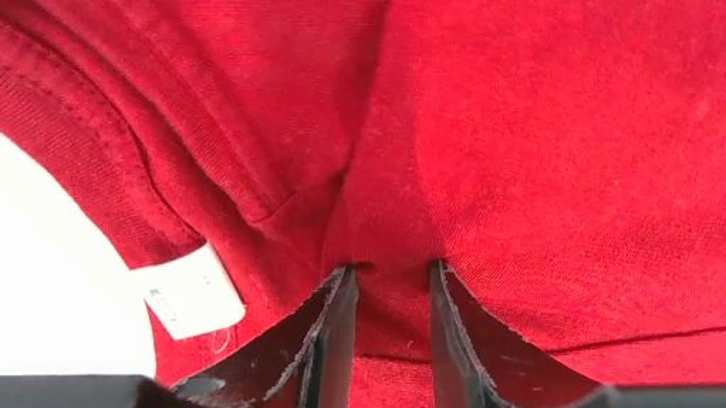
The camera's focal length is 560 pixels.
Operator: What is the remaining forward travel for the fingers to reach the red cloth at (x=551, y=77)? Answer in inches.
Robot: 0.7 in in the pointing direction.
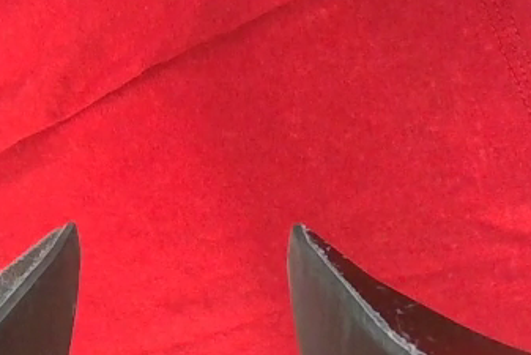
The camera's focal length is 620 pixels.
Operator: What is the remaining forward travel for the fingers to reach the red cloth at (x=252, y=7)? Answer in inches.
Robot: 5.3 in in the pointing direction.
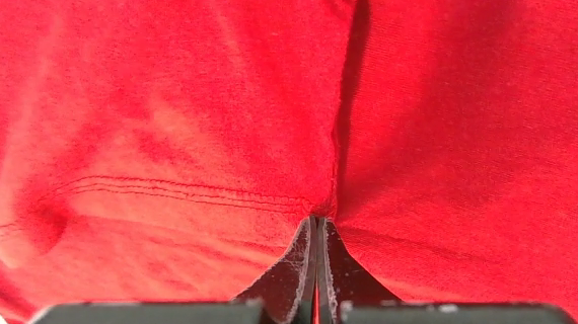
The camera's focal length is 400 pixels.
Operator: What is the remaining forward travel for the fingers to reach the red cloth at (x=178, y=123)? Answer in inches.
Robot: 1.4 in in the pointing direction.
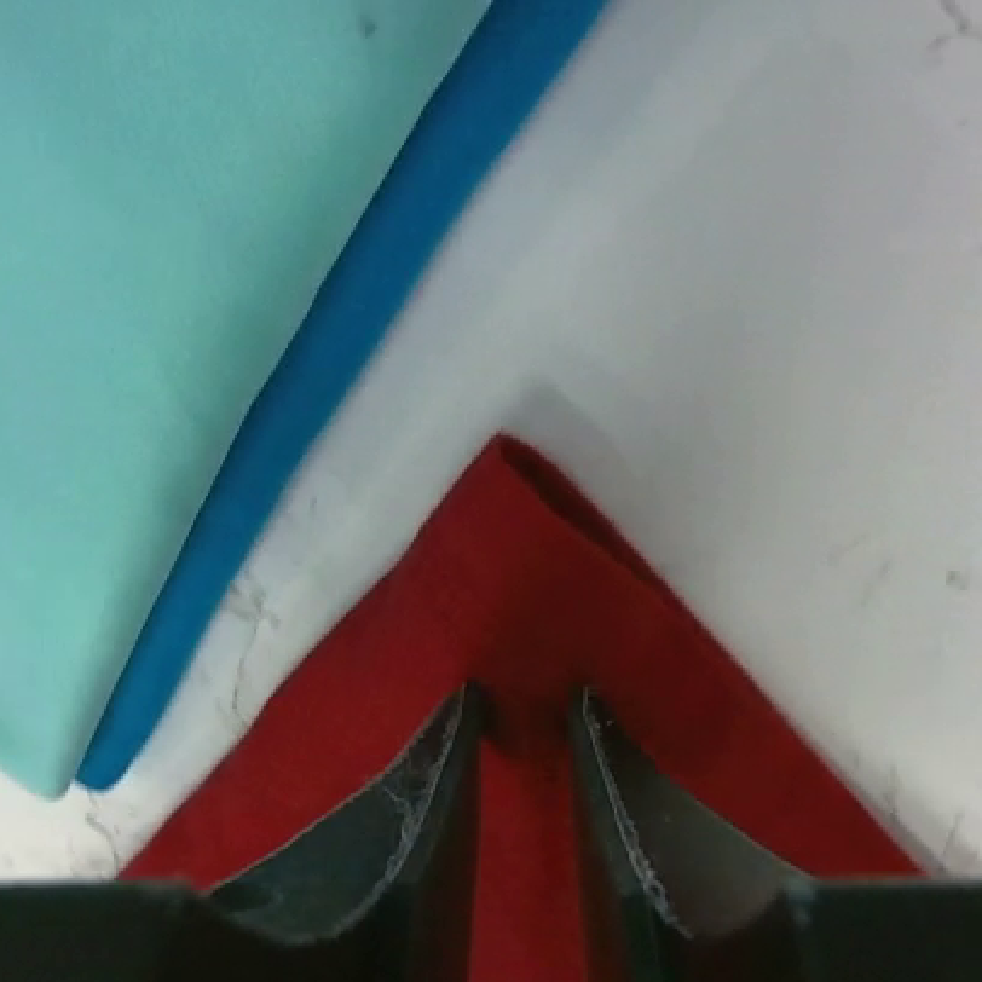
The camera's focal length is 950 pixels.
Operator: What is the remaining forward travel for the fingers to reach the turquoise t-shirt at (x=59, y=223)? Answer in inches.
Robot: 1.4 in in the pointing direction.
